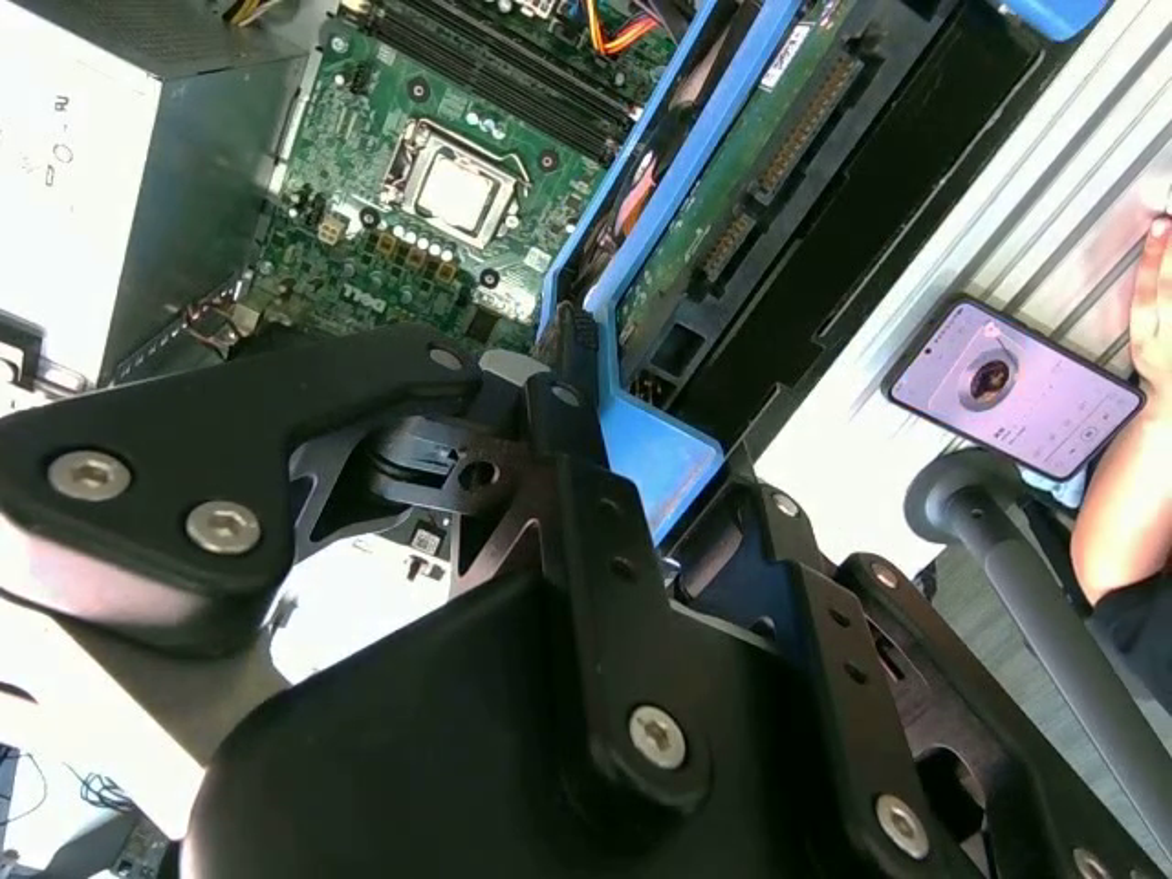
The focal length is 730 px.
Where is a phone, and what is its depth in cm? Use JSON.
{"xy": [978, 374], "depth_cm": 45.9}
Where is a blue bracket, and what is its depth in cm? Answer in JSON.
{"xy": [669, 458], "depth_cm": 13.0}
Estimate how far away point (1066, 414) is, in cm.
47.6
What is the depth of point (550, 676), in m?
0.071
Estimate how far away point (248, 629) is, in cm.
6.6
